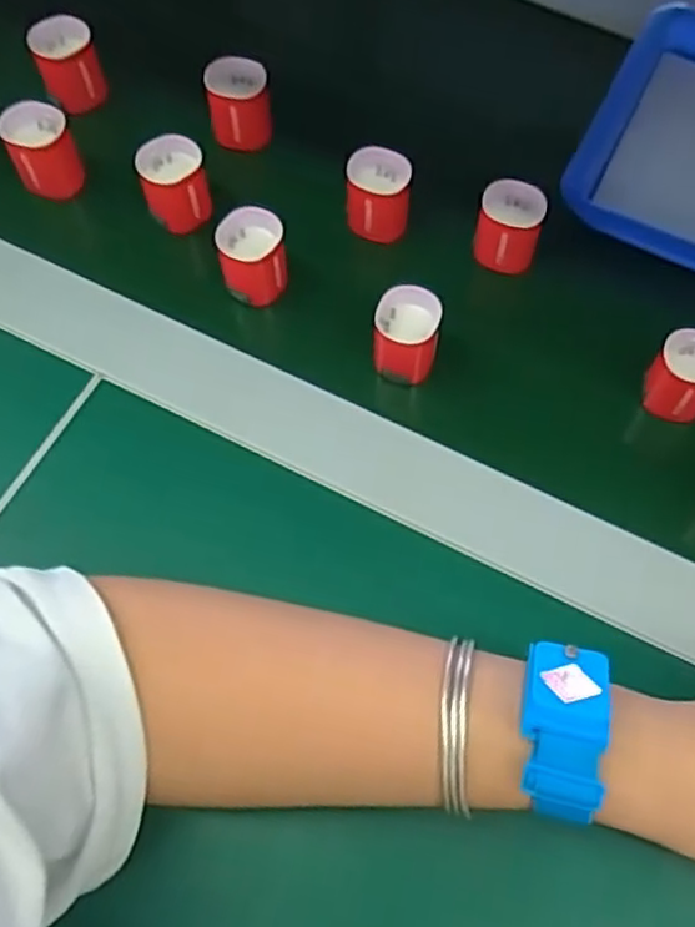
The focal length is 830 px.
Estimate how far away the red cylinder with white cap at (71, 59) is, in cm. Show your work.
Endpoints: (51, 16), (84, 114)
Real span: about 5.4 cm
Span in pixels = sqrt((84 - 51)^2 + (114 - 16)^2) = 103 px
Depth = focal length * real span / span in pixels = 830 * 5.4 / 103 = 43.5 cm
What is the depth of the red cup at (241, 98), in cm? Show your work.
Endpoints: (233, 56), (242, 152)
Real span: about 5.0 cm
Span in pixels = sqrt((242 - 233)^2 + (152 - 56)^2) = 96 px
Depth = focal length * real span / span in pixels = 830 * 5.0 / 96 = 43.2 cm
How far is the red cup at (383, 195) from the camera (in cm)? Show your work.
Endpoints: (378, 146), (378, 244)
Real span: about 4.9 cm
Span in pixels = 244 - 146 = 98 px
Depth = focal length * real span / span in pixels = 830 * 4.9 / 98 = 41.5 cm
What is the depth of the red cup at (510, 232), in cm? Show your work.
Endpoints: (521, 180), (498, 273)
Real span: about 4.8 cm
Span in pixels = sqrt((521 - 498)^2 + (273 - 180)^2) = 96 px
Depth = focal length * real span / span in pixels = 830 * 4.8 / 96 = 41.5 cm
